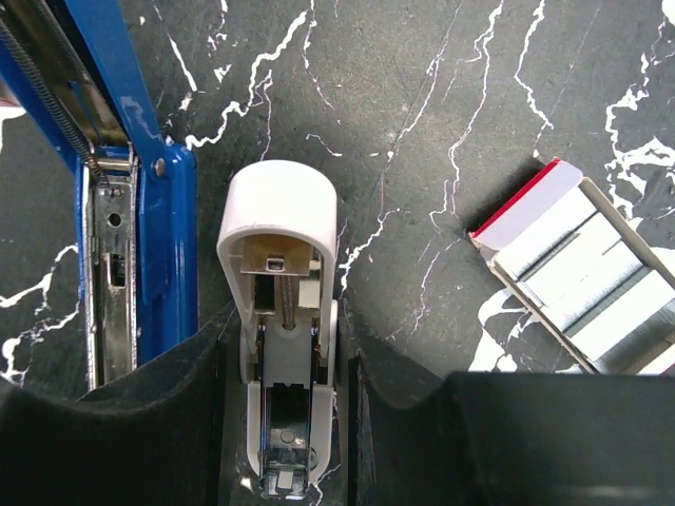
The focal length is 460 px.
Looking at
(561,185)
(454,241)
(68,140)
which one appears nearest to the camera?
(68,140)

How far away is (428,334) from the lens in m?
0.168

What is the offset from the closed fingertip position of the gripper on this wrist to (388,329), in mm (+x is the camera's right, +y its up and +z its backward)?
(34, -9, -19)

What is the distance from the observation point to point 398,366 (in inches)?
3.46

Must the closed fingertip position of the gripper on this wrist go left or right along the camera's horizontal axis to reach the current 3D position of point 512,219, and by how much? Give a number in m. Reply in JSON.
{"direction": "right", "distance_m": 0.069}

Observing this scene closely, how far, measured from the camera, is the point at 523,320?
167 millimetres

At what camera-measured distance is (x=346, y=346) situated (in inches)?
4.16

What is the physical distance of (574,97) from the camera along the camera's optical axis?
150mm

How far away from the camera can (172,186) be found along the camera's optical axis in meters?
0.145

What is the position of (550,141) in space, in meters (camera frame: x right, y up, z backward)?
(0.069, 0.036, -0.153)

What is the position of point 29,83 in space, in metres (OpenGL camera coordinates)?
(-0.070, 0.038, -0.100)

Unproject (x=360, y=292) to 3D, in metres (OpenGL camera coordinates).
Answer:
(0.008, -0.014, -0.164)

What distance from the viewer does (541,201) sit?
141mm

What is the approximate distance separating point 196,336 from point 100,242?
0.166 feet

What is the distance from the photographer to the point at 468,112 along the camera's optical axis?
0.150 m

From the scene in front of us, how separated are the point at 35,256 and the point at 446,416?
17.4 centimetres

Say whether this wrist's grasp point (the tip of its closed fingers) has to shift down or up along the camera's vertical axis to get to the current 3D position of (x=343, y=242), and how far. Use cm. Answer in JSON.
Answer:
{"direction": "up", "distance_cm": 2.3}

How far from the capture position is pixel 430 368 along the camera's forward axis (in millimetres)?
171

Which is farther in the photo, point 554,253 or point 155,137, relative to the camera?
point 554,253

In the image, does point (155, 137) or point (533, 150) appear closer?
point (155, 137)

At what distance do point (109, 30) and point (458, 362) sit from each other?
0.488ft

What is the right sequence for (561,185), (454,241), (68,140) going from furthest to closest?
1. (454,241)
2. (561,185)
3. (68,140)

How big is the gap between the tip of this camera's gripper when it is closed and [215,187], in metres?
0.050

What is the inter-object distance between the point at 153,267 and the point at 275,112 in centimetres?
6.3

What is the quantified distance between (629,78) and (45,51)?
0.536 feet

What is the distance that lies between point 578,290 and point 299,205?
118 millimetres
